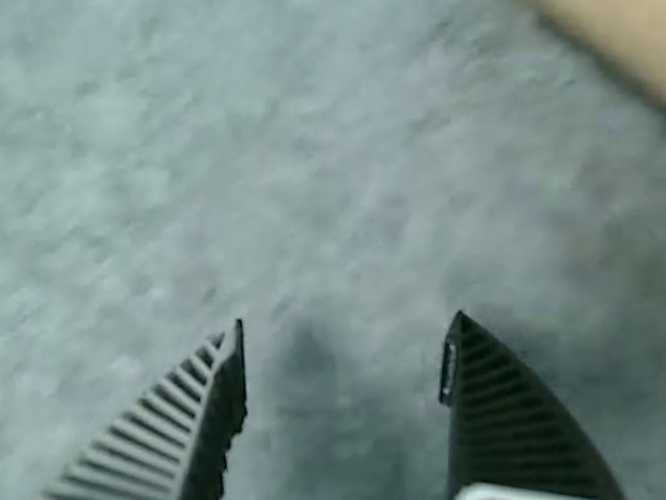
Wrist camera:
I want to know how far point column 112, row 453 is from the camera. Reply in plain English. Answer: Its depth is about 8.9 cm.
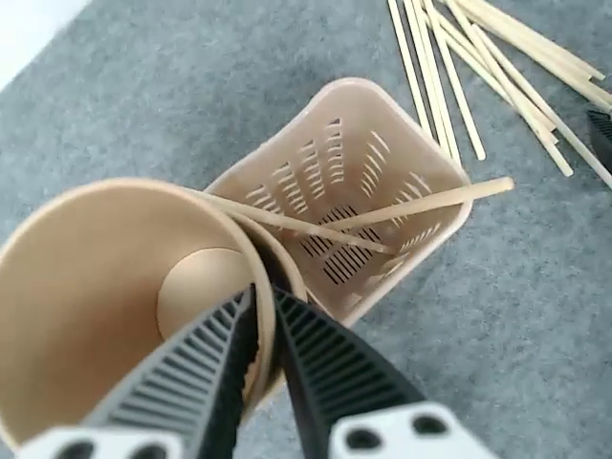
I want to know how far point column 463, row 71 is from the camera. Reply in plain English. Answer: Its depth is about 39.5 cm.
